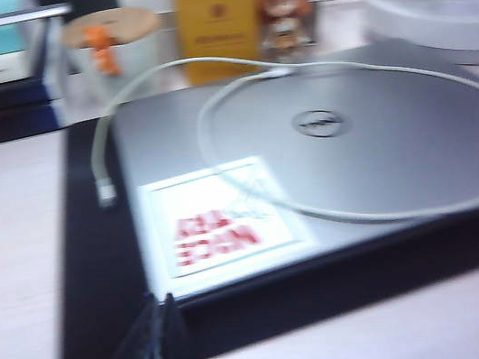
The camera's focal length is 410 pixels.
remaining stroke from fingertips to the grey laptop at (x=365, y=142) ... 8.1 in.
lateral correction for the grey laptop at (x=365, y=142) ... Right.
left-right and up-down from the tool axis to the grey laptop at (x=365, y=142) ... Right 5.1 in and down 3.2 in.
